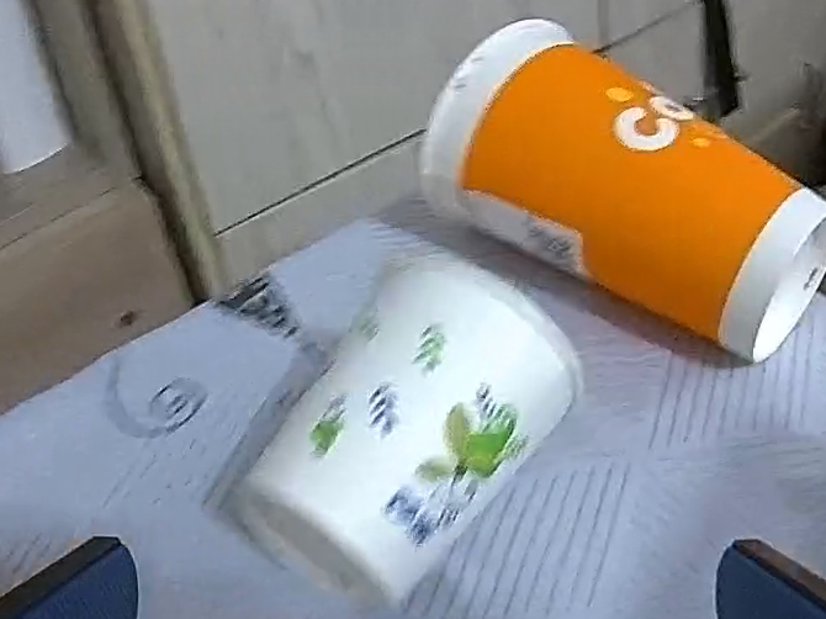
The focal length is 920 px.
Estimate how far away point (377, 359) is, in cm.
23.8
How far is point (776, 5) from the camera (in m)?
0.936
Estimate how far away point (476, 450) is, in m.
0.233
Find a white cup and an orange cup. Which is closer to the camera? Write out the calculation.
White cup: pixel (408, 423), depth ≈ 22.8 cm
Orange cup: pixel (636, 189), depth ≈ 28.9 cm
Compare the depths: 22.8 < 28.9
Closer: white cup
